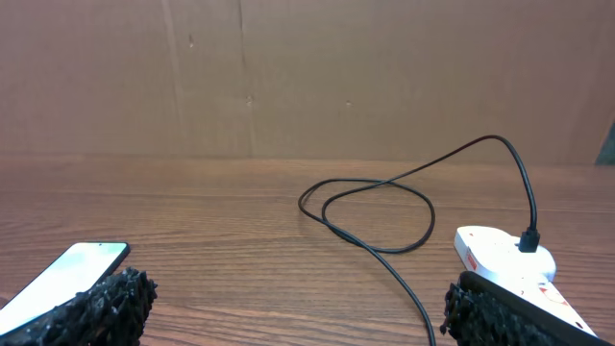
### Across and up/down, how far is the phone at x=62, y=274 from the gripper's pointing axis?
271 mm left; 176 mm down.

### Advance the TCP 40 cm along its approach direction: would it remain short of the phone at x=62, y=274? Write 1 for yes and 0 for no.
0

